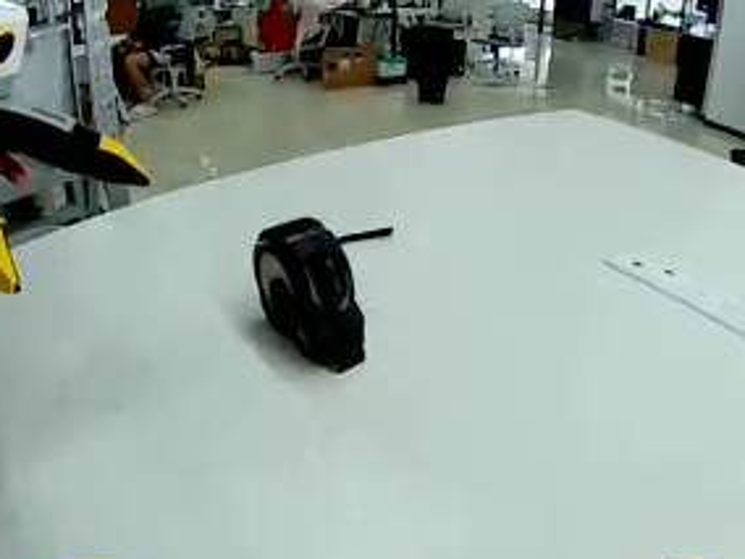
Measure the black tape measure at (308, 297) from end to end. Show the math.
True span: about 10.2 cm
Edges: (290, 220), (325, 366)
Apparent span = sqrt((325 - 290)^2 + (366 - 220)^2) = 150 px
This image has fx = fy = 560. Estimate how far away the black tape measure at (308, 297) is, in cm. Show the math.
Depth = focal length * true span / apparent span = 560 * 10.2 / 150 = 38.1 cm
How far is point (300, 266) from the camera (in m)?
0.35
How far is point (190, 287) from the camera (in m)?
0.46
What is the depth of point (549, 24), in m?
5.34
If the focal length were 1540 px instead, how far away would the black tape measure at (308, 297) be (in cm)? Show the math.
Depth = focal length * true span / apparent span = 1540 * 10.2 / 150 = 104.7 cm
